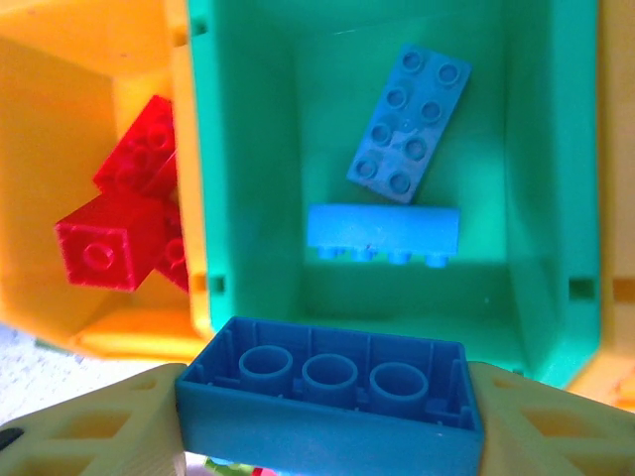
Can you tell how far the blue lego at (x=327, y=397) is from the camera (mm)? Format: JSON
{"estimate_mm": 77}
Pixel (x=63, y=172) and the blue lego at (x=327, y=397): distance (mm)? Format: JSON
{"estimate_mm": 202}
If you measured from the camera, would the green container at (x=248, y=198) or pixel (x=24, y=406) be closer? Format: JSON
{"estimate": "green container at (x=248, y=198)"}
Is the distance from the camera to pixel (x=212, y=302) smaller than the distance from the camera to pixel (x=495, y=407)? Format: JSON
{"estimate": false}
